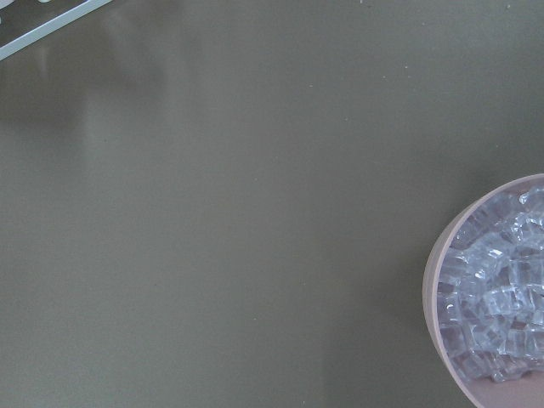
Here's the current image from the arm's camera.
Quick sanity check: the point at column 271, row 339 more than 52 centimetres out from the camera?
no
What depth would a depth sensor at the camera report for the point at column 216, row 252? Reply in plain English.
From the viewpoint of this photo, the point at column 216, row 252 is 38.8 centimetres away.
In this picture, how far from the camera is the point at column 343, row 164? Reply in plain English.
Seen from the camera, the point at column 343, row 164 lies at a depth of 39.6 centimetres.
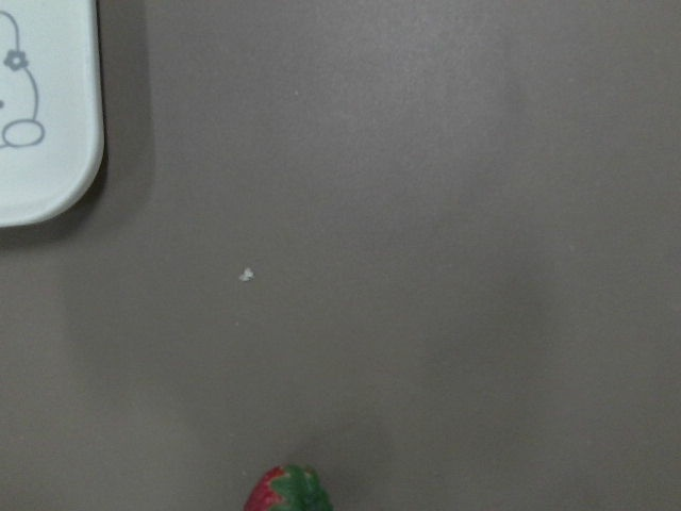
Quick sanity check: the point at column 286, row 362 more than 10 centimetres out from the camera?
yes
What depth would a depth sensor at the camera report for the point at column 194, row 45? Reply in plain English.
From the viewpoint of this photo, the point at column 194, row 45 is 21.4 centimetres away.
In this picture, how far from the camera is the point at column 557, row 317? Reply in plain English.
Seen from the camera, the point at column 557, row 317 lies at a depth of 19.8 centimetres.
